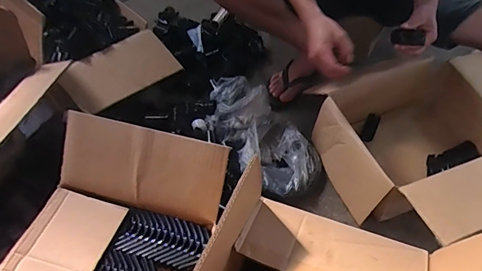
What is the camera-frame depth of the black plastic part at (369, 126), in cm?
97.9
